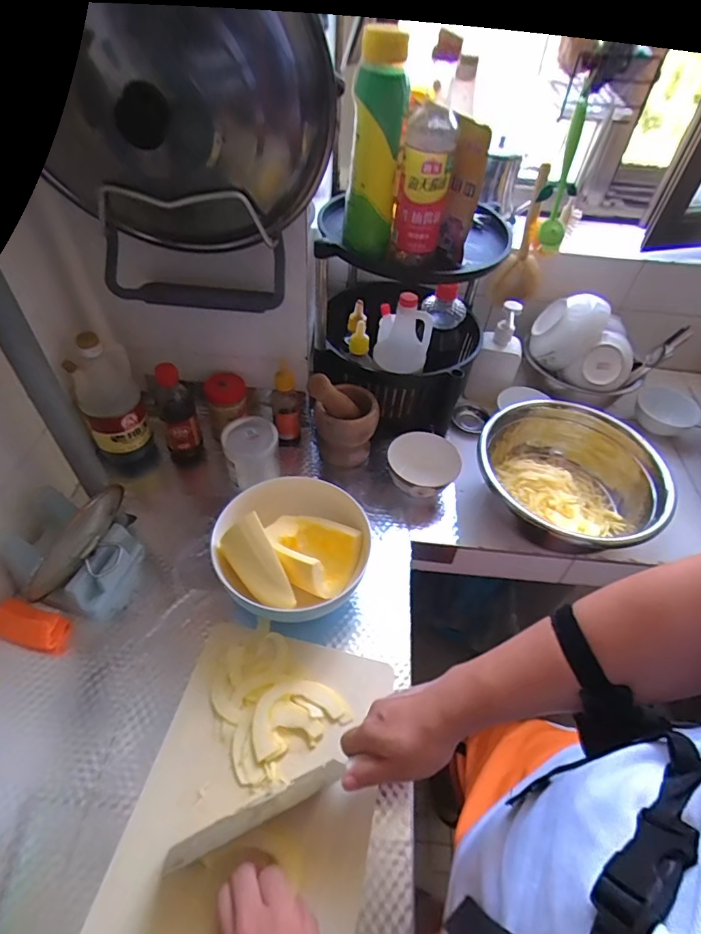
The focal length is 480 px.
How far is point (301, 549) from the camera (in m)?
0.577
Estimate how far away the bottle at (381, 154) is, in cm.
58.2
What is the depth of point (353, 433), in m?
0.750
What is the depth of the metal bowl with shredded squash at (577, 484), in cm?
73.3
